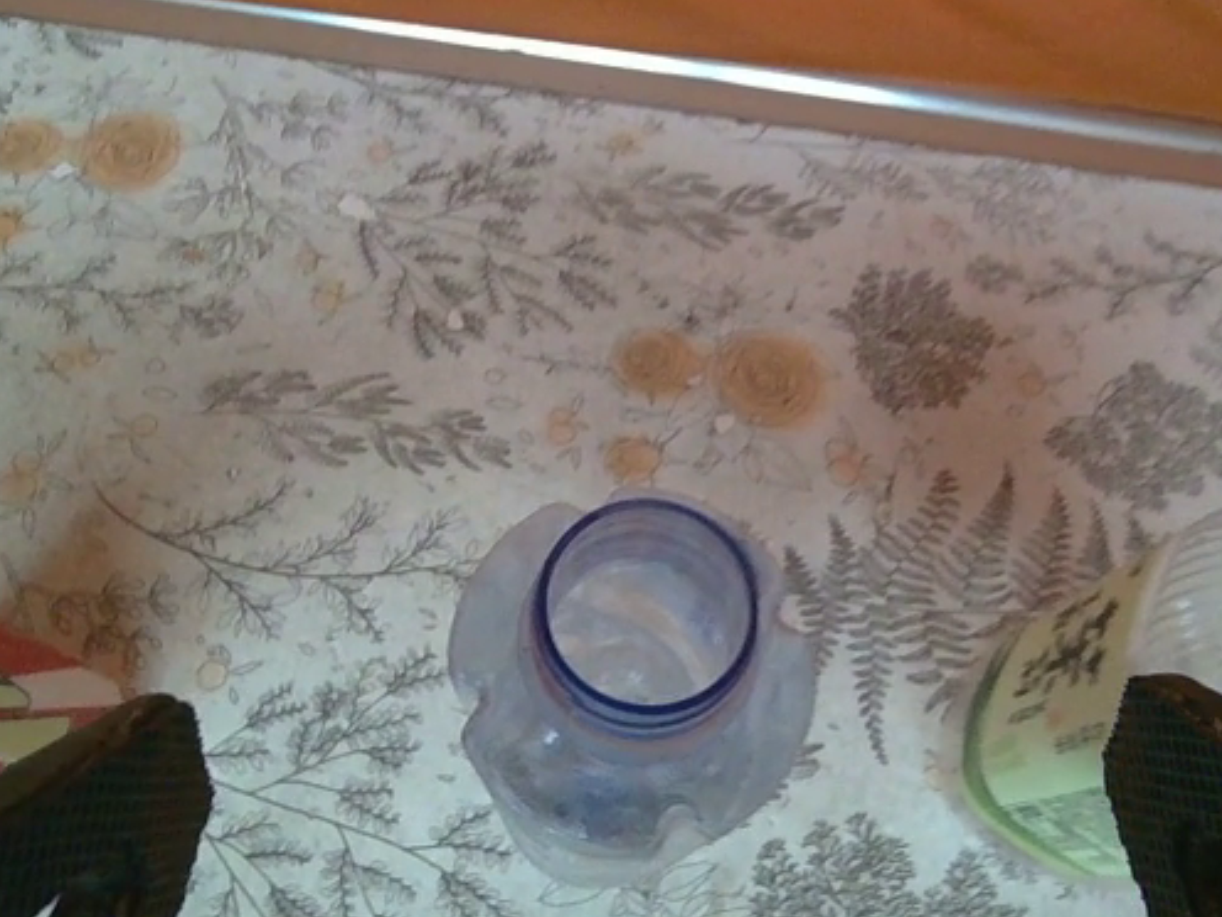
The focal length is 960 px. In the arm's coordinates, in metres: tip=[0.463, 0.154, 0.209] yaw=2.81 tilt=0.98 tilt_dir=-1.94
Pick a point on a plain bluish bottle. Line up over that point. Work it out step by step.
Plain bluish bottle: pixel (624, 659)
Spot straight below the gripper: (644, 780)
Error right in the picture ~ -0.003 m
Error up in the picture ~ 0.016 m
Picture right, in the arm's axes = (cos(yaw), sin(yaw)) = (cos(2.81), sin(2.81)) = (-0.946, 0.326)
Picture up, in the arm's axes = (-sin(yaw), cos(yaw)) = (-0.326, -0.946)
Move = error right * picture right + error up * picture up = -0.003 * (-0.946, 0.326) + 0.016 * (-0.326, -0.946) = (-0.002, -0.016) m
Target = tip + move = (0.463, 0.154) + (-0.002, -0.016) = (0.461, 0.138) m
Distance to move = sqrt((-0.002)**2 + (-0.016)**2) = 0.016 m
Lined up already (within 0.02 m)? 0.016 < 0.02, so yes
